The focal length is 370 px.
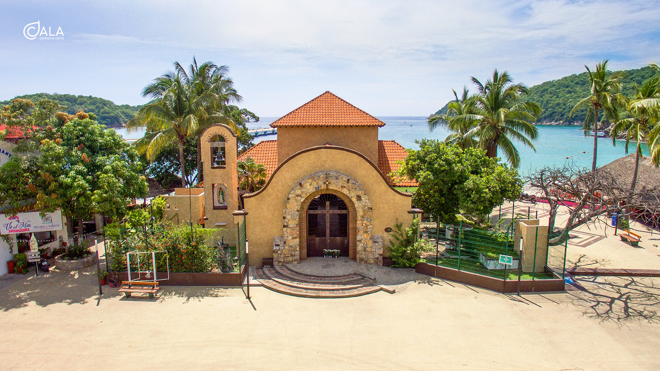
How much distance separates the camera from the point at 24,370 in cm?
1030

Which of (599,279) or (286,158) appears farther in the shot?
(286,158)

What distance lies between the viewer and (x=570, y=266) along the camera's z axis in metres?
17.3

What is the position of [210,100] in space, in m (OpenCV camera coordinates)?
(-8.28, -5.85, 25.84)

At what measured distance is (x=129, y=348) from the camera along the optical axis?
1116cm

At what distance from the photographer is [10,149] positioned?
17312mm

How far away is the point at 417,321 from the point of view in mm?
12711

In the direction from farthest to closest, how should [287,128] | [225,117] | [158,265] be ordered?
[225,117] → [287,128] → [158,265]

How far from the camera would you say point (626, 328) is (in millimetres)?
12234

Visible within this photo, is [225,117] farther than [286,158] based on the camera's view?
Yes

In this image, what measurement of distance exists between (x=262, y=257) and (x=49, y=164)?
960 cm

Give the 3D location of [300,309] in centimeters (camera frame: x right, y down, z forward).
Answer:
(-108, 449, 1355)

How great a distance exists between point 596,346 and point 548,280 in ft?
12.3

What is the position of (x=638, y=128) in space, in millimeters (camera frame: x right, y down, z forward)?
(18271, -3347, 22141)

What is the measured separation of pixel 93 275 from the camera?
55.1 feet

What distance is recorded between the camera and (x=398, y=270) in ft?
54.6

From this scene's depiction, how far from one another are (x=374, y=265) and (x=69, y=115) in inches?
627

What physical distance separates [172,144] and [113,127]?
5274 centimetres

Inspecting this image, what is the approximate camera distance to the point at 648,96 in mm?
21781

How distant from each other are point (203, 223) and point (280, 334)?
35.8 feet

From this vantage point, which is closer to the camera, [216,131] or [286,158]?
[216,131]

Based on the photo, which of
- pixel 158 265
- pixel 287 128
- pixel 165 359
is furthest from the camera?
pixel 287 128

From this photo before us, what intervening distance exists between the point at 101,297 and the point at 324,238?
9.43 metres
